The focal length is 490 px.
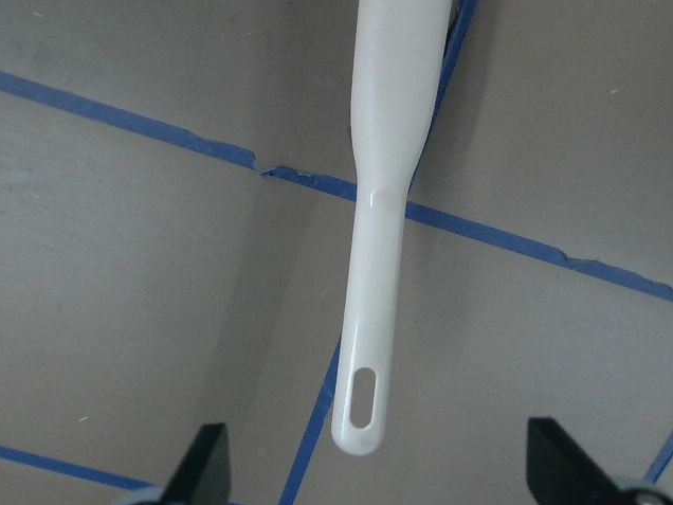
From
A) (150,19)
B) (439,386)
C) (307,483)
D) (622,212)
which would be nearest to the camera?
(150,19)

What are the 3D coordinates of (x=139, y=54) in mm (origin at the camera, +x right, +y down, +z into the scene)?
(-103, -103, 256)

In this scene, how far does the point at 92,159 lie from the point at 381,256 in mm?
173

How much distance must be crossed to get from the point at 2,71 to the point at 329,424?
0.278 m

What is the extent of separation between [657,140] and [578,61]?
6.5 cm

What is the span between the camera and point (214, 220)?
0.282 meters

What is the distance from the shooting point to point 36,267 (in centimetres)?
28.9

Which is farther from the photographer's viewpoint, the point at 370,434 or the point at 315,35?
the point at 315,35

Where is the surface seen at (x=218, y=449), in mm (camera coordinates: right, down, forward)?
(-32, 54, 133)

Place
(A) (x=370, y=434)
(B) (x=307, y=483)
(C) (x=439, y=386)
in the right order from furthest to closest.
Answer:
(B) (x=307, y=483)
(C) (x=439, y=386)
(A) (x=370, y=434)

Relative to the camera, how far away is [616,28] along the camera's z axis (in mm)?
255

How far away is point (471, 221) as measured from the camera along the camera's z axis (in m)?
0.285

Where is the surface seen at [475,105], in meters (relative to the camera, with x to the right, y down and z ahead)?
(0.075, -0.080, 0.266)

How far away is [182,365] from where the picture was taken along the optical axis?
31.0 cm

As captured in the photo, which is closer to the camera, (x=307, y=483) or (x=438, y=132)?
(x=438, y=132)

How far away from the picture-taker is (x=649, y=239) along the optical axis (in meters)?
0.290

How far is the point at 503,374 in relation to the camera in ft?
1.032

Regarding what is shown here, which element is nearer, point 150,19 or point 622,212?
point 150,19

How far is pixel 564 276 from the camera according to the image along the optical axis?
295 mm

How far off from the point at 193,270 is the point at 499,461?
24.1 centimetres

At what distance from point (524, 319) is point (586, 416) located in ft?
0.286

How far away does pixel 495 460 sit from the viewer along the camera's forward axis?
33.4 cm

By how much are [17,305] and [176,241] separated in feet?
0.352
